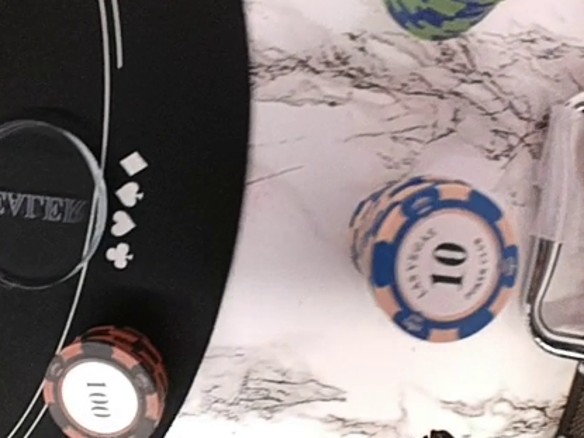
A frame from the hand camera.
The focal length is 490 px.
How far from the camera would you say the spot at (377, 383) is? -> That's 175 millimeters.
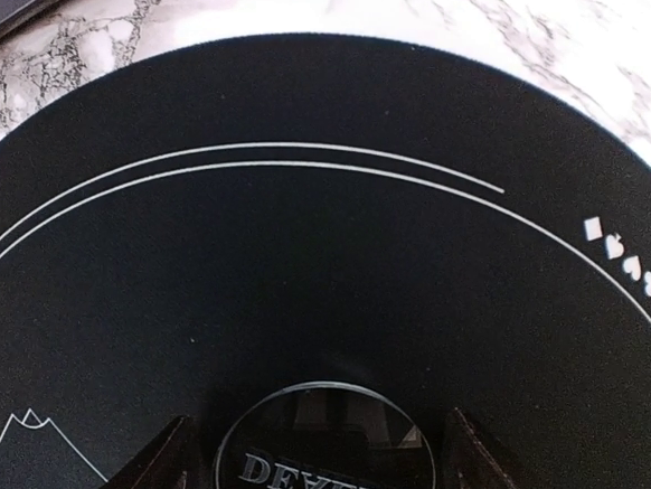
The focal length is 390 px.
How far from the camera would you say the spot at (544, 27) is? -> That's 126 millimeters.
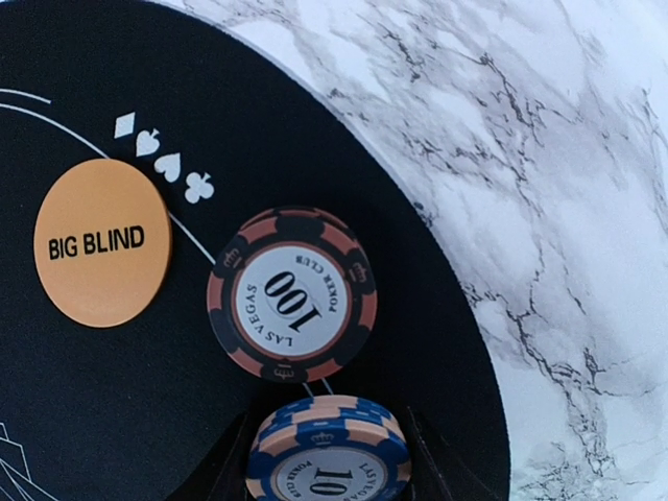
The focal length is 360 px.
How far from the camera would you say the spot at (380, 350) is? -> That's 96 millimeters.
